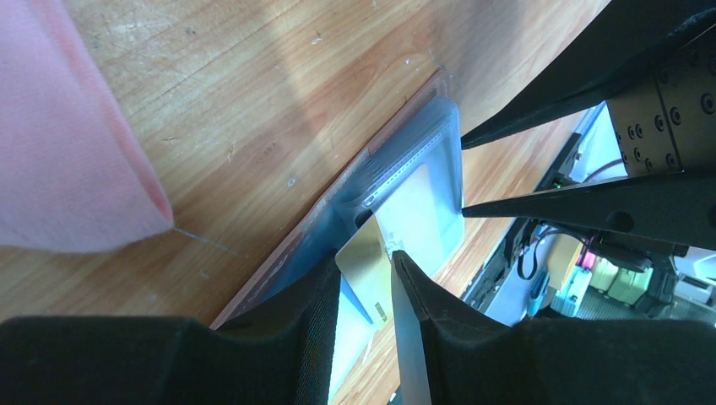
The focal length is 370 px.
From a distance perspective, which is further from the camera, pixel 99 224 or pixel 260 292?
pixel 260 292

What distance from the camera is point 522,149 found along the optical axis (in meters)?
0.319

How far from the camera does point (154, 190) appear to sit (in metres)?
0.073

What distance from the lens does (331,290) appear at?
0.391ft

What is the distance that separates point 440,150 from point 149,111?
10.7cm

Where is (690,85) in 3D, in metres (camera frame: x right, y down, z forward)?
(0.102, -0.038, 0.113)

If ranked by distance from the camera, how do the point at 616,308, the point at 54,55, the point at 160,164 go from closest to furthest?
the point at 54,55 < the point at 160,164 < the point at 616,308

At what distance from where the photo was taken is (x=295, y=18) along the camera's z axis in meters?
0.100

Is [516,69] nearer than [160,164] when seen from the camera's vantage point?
No

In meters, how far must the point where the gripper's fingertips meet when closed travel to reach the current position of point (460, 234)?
0.082

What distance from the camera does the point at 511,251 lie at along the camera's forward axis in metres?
0.413

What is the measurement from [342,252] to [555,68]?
4.12 inches

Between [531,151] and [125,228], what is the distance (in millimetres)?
349

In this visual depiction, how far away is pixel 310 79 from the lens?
11.2cm

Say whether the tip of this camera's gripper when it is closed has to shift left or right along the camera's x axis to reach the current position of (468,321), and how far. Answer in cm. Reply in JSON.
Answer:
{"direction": "right", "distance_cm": 2.2}

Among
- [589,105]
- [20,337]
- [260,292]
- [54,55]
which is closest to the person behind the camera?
[20,337]

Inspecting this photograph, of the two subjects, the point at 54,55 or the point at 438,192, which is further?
the point at 438,192

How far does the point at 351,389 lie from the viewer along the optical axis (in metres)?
0.233

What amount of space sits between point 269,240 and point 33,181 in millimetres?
72

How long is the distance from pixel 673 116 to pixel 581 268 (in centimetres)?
428.2

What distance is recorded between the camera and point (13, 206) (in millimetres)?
58

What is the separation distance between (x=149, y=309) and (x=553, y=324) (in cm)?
10.4

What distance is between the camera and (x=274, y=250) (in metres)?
0.129

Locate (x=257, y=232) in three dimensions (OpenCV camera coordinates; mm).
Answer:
(-35, 9, 120)

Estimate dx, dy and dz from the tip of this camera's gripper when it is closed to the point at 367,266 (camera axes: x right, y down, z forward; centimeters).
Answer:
(0.2, 0.7, 0.4)

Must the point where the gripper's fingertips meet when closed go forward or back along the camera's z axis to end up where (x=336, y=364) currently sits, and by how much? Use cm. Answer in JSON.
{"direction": "forward", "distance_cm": 3.3}

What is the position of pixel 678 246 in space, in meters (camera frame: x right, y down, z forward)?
(0.292, 0.038, 0.335)
